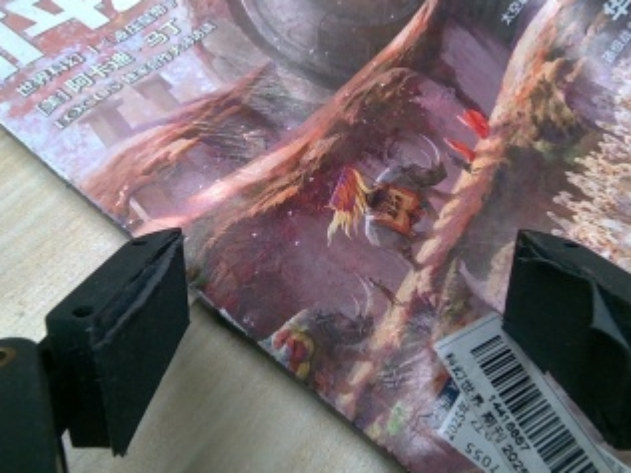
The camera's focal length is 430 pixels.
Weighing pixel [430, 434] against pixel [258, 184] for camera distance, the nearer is pixel [430, 434].
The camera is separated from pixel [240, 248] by 107 millimetres.
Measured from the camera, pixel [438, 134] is 131 millimetres away.
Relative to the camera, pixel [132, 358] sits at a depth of 66 millimetres.
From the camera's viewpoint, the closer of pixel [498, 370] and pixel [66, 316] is pixel [66, 316].
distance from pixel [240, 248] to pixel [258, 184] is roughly 19 millimetres
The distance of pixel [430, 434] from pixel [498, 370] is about 22 millimetres.
